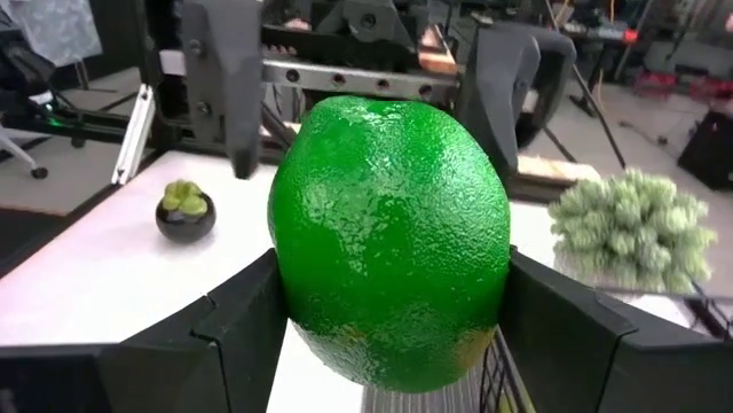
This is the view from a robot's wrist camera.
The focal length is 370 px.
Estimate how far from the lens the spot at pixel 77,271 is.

around 38.3 cm

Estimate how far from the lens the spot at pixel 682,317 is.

around 41.0 cm

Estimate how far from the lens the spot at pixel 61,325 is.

around 32.6 cm

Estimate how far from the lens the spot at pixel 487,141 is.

around 12.2 cm

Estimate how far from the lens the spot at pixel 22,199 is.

around 208.6 cm

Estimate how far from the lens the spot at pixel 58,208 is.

around 204.2 cm

